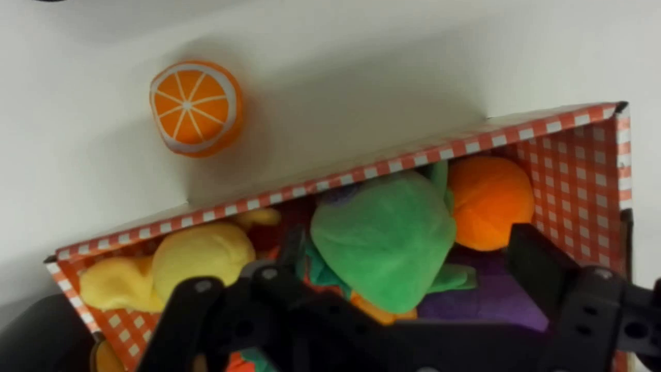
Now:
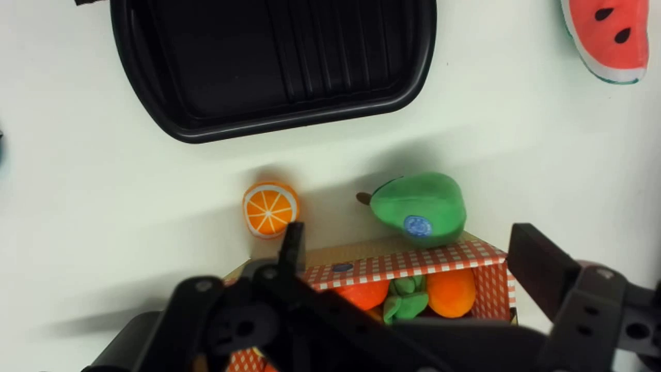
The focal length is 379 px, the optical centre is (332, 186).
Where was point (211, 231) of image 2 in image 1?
[125, 163]
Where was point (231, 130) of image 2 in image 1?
out of view
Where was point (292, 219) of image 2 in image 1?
[229, 118]
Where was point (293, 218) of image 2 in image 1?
[231, 116]
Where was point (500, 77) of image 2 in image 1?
out of view
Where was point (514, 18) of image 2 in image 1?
out of view
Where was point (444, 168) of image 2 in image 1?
[468, 19]
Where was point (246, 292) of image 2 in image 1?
on the gripper
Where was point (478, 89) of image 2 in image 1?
out of view
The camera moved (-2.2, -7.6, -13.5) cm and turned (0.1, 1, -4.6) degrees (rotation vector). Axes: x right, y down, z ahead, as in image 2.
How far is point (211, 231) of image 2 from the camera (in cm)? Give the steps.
Match in image 1: (125, 163)
Lens distortion: small
With the camera's turn undone = (125, 163) rotated by (-0.1, -1, 4.6) degrees = (119, 146)
Parallax in x = 119 - 211 = -92 px
Pixels from centre = 119 - 332 = -213 px
Depth = (focal length * move right - pixels from centre * move ahead) / parallax = (379 * (-2.2) - (-213) * (-13.5)) / (-92) = (-833.8 - 2875.5) / (-92) = -3709.3 / (-92) = 40.3 cm
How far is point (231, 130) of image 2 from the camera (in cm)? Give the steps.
Match in image 1: out of view, so can't triangulate
Depth by eye ~ 33.6 cm
